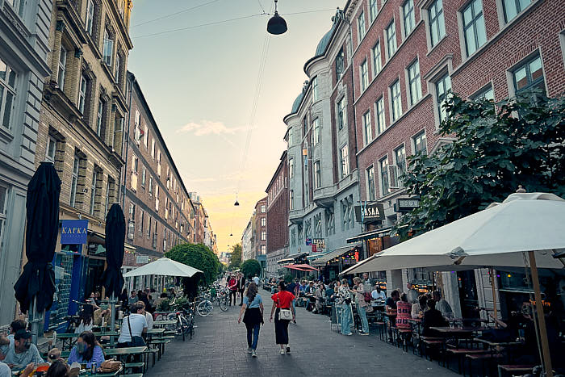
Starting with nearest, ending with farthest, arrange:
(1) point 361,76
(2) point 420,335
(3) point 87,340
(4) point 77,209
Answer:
1. (3) point 87,340
2. (2) point 420,335
3. (4) point 77,209
4. (1) point 361,76

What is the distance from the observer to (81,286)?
1689 cm

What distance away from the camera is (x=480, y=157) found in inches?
324

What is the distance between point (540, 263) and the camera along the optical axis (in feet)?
22.4

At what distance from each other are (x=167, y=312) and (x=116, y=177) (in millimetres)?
11338

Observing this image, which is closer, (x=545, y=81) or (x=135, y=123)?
(x=545, y=81)

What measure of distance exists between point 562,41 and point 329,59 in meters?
24.1

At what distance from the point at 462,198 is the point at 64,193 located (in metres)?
14.0

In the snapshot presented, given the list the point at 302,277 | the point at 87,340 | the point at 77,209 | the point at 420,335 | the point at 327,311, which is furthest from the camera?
the point at 302,277

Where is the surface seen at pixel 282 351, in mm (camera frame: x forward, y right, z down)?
(9859, -10, 4142)

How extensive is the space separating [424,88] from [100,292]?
18.6 metres

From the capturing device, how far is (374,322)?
1391cm

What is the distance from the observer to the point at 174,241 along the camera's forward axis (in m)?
49.0

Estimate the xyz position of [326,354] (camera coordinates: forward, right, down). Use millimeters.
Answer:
(9836, 1115, 4214)

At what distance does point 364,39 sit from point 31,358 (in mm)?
24215

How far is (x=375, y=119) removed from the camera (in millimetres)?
22938

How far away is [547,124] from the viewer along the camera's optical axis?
25.2 ft

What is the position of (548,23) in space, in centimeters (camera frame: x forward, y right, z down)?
(1051, 720, -448)

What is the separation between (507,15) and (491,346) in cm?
1029

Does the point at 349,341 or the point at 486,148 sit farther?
the point at 349,341

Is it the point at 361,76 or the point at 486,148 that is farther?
the point at 361,76

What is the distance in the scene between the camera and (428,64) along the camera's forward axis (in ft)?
56.1

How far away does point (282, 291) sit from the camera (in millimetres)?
10875
